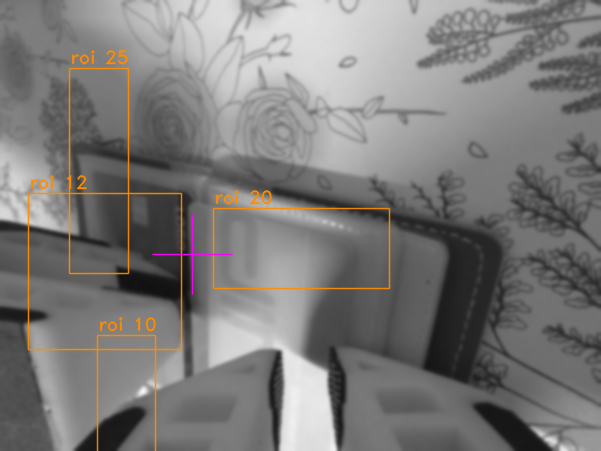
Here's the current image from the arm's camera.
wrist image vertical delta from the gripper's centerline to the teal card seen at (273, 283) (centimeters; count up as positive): +1.6
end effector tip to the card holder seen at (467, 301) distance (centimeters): 4.2
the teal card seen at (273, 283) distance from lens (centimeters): 9.9
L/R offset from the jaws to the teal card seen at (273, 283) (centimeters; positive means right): -0.9
